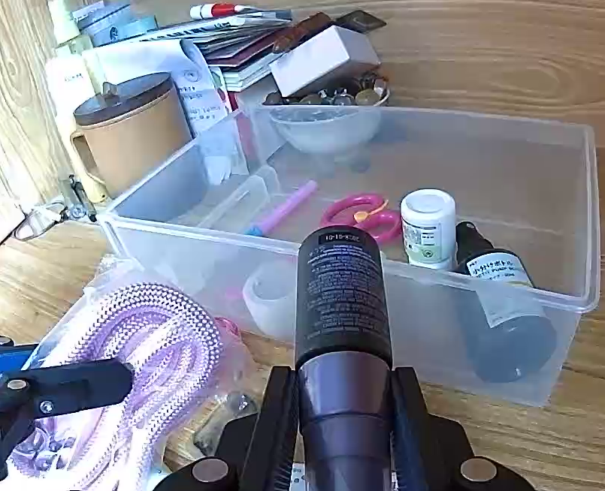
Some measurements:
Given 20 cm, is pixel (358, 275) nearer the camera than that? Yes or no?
Yes
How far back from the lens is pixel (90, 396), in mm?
Roughly 153 mm
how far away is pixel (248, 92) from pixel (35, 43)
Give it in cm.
Roughly 28.8 cm
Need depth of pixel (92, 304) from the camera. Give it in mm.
Roughly 162 mm
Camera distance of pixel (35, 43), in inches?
Roughly 17.4 in
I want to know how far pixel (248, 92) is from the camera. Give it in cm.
Roughly 39.5 cm
